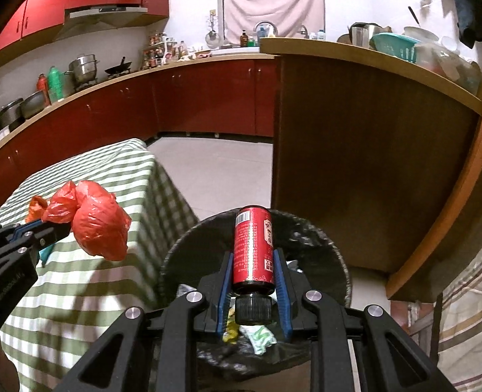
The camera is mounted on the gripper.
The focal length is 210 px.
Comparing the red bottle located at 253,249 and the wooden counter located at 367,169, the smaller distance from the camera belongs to the red bottle.
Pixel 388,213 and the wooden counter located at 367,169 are 6.7in apart.
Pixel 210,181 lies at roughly 52.6in from the camera.
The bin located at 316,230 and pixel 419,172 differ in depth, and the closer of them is the bin located at 316,230.
